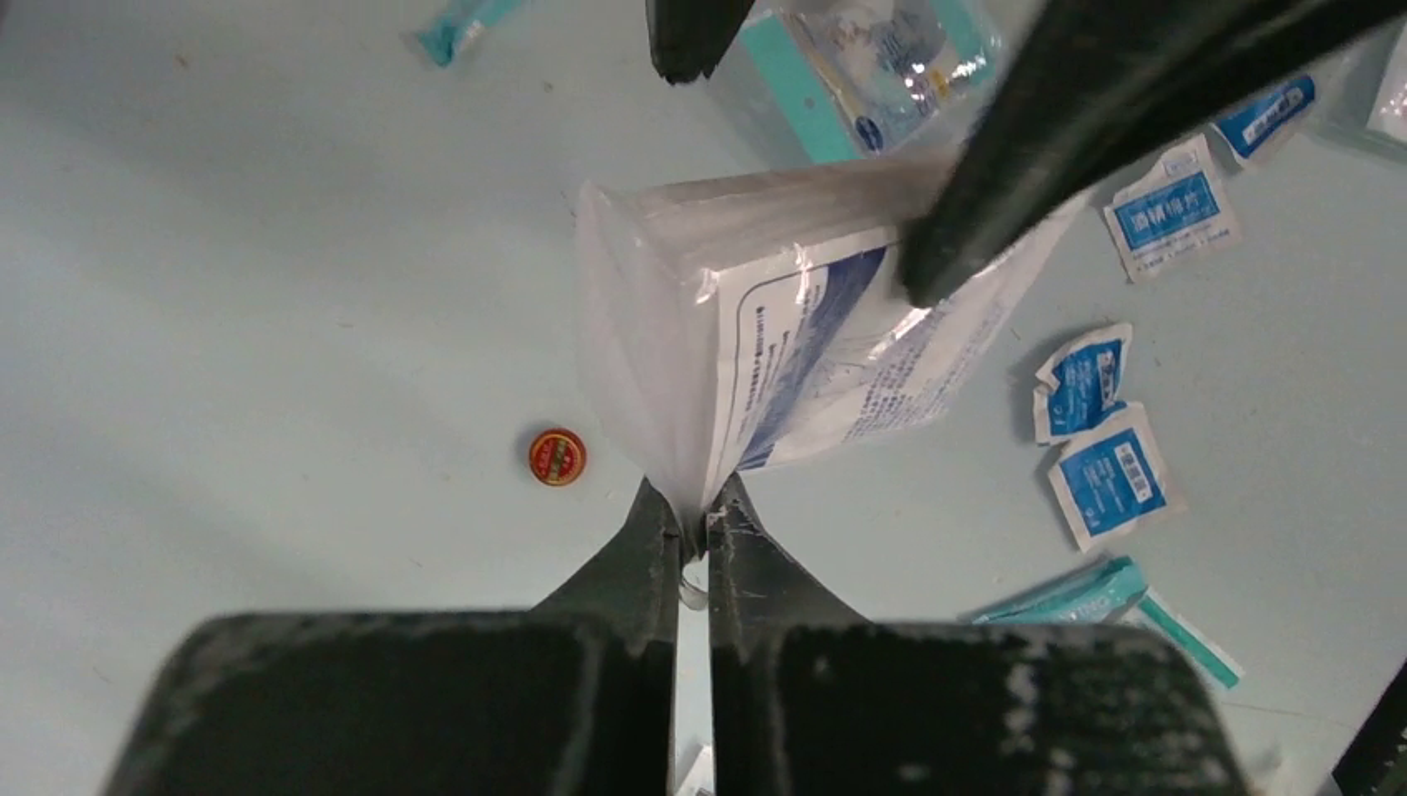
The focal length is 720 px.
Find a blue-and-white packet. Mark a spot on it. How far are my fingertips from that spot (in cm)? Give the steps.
Where the fingertips would meet: at (701, 490), depth ≈ 14.9 cm
Blue-and-white packet: at (1082, 372), depth ≈ 30.6 cm
Ahead = object depth - fingertip depth = 30.6 - 14.9 = 15.7 cm
Right of the fingertips ≈ 16.3 cm
Down from the fingertips ≈ -3.1 cm
Straight-line distance = √(ahead² + right² + down²) = √(15.7² + 16.3² + (-3.1)²) = 22.8 cm
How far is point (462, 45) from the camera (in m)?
0.32
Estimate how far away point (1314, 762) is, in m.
0.32
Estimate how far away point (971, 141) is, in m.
0.09
